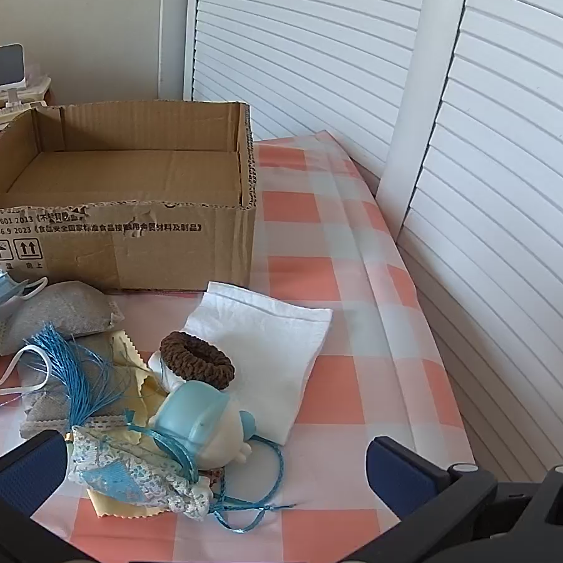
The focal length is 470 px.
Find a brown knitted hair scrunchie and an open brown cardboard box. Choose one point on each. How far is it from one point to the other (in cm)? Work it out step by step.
Brown knitted hair scrunchie: pixel (198, 358), depth ≈ 29.9 cm
Open brown cardboard box: pixel (103, 251), depth ≈ 32.6 cm
Offset in the image plane ≈ 10.1 cm
Depth offset = 32.6 - 29.9 = 2.7 cm
Total distance = √(offset in the image plane² + depth offset²) = √(10.1² + 2.7²) = 10.5 cm
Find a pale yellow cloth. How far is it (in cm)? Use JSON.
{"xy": [122, 508], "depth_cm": 24.2}
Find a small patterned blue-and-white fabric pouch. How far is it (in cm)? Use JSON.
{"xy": [134, 473], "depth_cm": 22.0}
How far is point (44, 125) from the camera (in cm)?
49.0
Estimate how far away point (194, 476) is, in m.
0.23
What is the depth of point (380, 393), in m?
0.31
